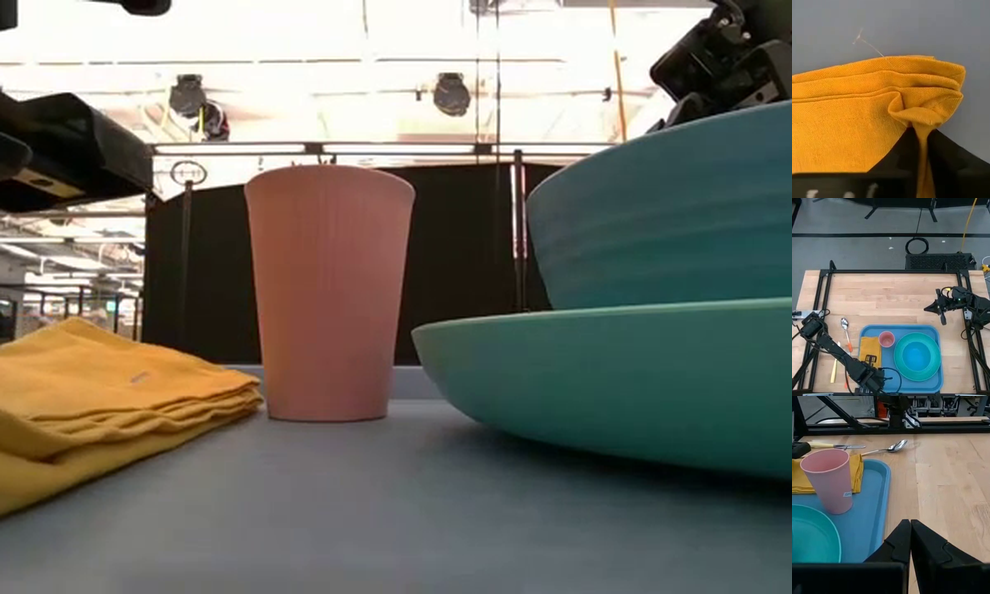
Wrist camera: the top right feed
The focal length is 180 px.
**Do you know how far the fingertips are from the napkin at [808, 126]?**
70 millimetres

